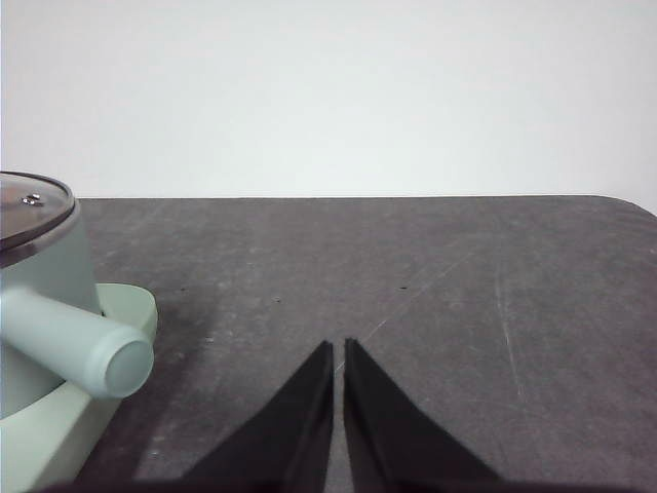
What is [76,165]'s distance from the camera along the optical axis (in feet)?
2.362

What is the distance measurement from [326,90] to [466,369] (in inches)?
18.32

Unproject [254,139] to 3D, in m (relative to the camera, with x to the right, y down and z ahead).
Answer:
(-0.125, -0.161, 0.703)

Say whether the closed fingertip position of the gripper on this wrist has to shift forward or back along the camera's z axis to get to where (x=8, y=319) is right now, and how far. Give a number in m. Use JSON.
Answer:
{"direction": "forward", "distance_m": 0.094}

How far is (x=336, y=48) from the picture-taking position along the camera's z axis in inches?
25.64

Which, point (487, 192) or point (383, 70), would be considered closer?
point (383, 70)

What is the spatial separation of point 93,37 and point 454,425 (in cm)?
67.5

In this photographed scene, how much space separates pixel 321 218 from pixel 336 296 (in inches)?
8.58

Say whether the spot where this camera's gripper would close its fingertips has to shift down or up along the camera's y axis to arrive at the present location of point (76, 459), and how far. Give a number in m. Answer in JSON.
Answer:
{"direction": "down", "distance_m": 0.082}

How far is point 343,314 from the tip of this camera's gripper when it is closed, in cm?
30.4

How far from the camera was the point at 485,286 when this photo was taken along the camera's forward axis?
473 mm

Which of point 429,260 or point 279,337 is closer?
point 279,337

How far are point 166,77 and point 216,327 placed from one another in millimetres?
430

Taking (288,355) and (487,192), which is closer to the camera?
(288,355)

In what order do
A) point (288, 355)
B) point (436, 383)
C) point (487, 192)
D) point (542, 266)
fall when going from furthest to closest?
point (487, 192) → point (542, 266) → point (288, 355) → point (436, 383)

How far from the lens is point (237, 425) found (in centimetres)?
30.5

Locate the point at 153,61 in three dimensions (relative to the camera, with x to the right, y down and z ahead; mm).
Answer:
(-260, -261, 660)

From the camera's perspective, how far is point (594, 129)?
0.692 m

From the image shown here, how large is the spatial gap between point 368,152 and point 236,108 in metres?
0.206

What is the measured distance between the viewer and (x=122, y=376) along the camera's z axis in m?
0.192

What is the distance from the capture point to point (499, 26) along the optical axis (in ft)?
2.087

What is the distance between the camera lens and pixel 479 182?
729mm

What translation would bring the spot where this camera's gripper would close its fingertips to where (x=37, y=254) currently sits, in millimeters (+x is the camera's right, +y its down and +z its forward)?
(-153, -25, 113)

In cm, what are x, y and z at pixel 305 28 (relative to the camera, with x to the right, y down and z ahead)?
(-4.3, -29.9, 64.1)

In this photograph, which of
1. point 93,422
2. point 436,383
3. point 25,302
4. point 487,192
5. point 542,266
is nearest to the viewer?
point 25,302

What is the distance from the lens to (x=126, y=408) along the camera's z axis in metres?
0.320

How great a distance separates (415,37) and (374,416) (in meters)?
0.653
